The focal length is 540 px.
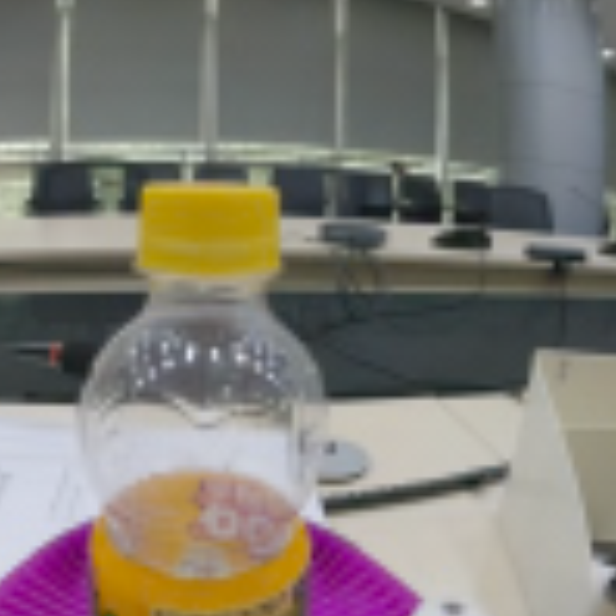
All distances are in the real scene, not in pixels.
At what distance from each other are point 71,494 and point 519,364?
195.3 centimetres

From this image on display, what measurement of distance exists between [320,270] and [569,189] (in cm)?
323.8

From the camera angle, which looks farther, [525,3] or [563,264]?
[525,3]

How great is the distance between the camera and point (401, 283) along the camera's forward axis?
1.613 meters

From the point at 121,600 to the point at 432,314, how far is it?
1779 mm

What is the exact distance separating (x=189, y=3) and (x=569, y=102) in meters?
3.458

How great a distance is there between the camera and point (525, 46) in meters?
3.792

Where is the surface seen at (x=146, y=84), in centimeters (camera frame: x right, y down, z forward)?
(-139.5, -205.6, 449.7)

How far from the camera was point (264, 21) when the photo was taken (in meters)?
4.811

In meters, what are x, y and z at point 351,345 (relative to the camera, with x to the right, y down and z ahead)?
(0.148, 0.122, 1.803)

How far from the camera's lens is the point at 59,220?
205.5cm

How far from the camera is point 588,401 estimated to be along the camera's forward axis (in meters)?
0.333

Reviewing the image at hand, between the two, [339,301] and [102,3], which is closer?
[339,301]

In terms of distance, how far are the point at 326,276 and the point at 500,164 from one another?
11.196 ft

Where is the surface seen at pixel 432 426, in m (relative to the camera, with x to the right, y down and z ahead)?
(0.118, 0.107, 0.486)

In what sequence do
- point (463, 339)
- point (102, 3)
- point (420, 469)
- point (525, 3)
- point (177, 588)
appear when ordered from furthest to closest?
point (102, 3)
point (525, 3)
point (463, 339)
point (420, 469)
point (177, 588)

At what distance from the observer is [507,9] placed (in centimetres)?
385.7

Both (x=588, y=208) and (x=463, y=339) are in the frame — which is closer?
(x=463, y=339)

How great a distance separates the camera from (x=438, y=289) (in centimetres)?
165.7

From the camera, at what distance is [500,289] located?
5.599ft

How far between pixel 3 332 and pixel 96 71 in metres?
3.605

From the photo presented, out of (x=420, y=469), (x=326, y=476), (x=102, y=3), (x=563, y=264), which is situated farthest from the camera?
(x=102, y=3)

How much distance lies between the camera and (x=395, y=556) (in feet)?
1.006
